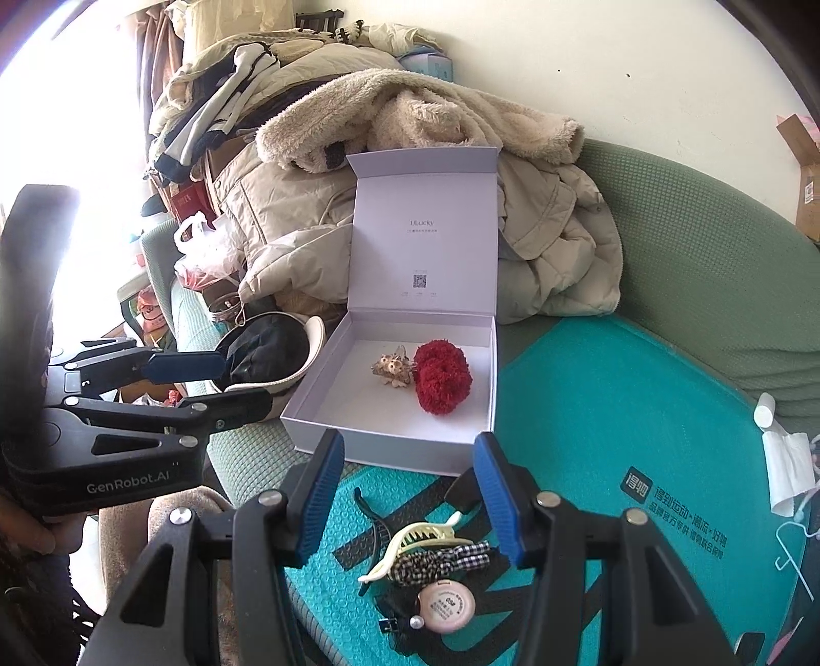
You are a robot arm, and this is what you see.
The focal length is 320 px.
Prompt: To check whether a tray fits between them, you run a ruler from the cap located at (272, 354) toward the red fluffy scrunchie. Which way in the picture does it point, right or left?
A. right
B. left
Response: A

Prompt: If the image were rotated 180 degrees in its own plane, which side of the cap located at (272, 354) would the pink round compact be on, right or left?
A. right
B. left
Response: B

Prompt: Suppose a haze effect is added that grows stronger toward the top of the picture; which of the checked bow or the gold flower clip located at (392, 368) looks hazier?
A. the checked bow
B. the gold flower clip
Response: B

